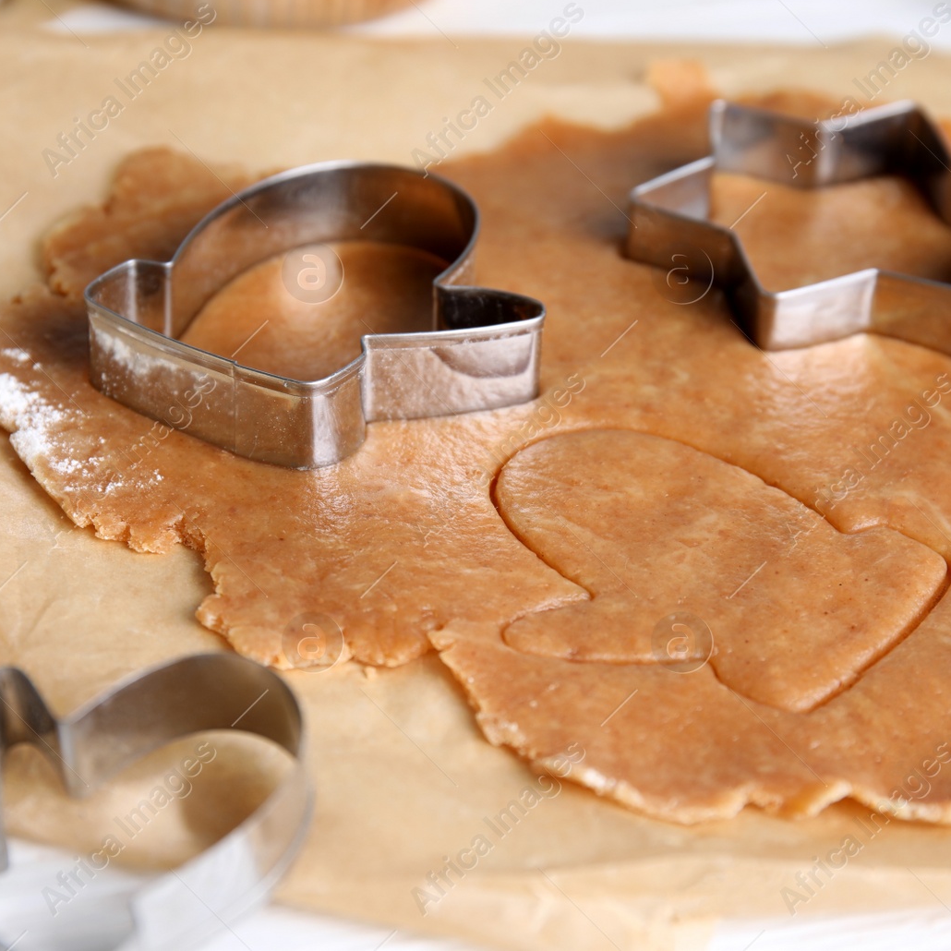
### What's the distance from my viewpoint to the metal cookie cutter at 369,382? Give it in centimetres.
31.0 cm

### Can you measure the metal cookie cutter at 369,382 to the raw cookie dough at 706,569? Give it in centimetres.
5.9 cm

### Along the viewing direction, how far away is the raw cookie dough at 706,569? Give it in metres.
0.291 m

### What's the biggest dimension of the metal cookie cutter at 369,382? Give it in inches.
2.7 in

